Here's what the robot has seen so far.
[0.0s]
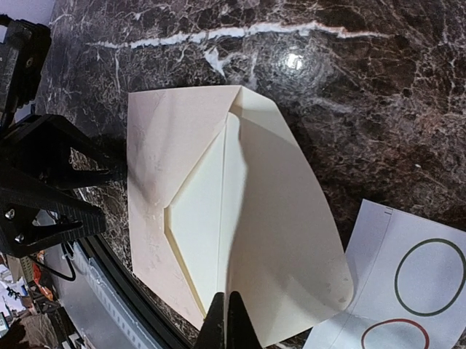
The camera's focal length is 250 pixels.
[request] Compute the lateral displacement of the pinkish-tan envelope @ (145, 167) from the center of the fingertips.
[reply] It comes to 58 mm left.
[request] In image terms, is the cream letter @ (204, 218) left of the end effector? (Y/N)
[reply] Y
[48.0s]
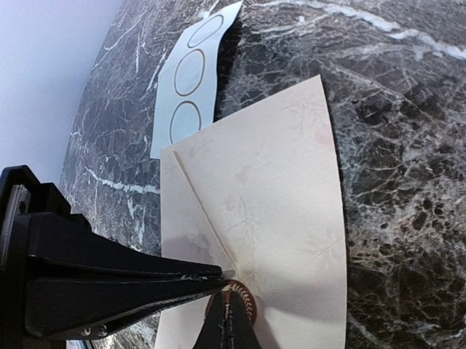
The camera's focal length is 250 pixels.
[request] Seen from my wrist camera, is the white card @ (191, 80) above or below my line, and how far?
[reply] 77 mm up in the wrist view.
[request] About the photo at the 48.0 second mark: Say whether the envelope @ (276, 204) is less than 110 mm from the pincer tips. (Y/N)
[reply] Y
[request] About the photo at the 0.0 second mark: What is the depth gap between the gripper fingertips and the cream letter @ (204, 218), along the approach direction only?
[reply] 54 mm more.
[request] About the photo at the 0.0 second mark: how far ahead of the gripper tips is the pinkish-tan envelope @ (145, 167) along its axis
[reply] Still 94 mm.
